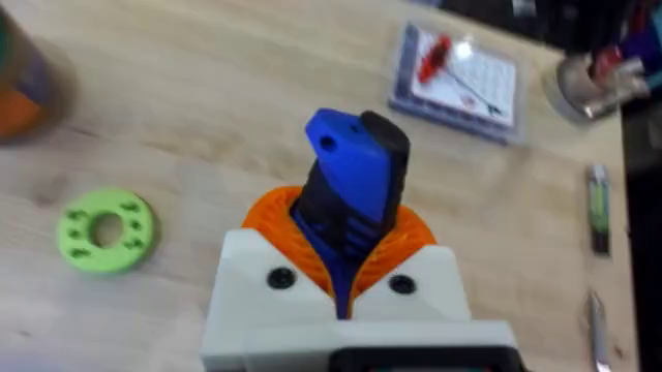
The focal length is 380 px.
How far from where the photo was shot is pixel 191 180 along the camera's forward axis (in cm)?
45.1

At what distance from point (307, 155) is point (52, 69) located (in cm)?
32.1

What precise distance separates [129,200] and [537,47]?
658 millimetres

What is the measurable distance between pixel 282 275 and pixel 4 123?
1.282ft

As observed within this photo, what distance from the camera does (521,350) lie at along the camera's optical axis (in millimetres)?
477

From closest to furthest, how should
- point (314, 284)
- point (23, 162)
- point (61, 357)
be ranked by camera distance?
point (314, 284), point (61, 357), point (23, 162)

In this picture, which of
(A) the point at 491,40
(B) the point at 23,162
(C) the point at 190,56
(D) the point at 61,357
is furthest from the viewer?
(A) the point at 491,40

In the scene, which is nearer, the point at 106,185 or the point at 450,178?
the point at 106,185

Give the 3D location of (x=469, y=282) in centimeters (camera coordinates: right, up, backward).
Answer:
(17.4, -13.2, -49.1)

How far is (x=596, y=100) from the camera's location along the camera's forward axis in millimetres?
554

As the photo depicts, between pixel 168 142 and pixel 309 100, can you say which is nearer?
pixel 168 142

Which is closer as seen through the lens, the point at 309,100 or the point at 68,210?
the point at 68,210

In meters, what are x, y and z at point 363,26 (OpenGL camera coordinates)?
(0.043, 0.233, -0.568)

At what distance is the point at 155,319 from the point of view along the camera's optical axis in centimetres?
40.0

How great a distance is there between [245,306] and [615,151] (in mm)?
692

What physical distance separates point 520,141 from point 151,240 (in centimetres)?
52.4

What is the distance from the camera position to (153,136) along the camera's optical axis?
0.455 m

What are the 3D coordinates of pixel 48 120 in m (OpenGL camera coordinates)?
(-0.328, 0.070, -0.432)

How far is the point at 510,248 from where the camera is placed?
51.9 cm

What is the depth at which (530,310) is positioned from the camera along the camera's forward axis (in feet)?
1.632

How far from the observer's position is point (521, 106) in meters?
0.556

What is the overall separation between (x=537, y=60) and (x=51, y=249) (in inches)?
28.72

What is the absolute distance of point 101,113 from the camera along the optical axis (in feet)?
1.475
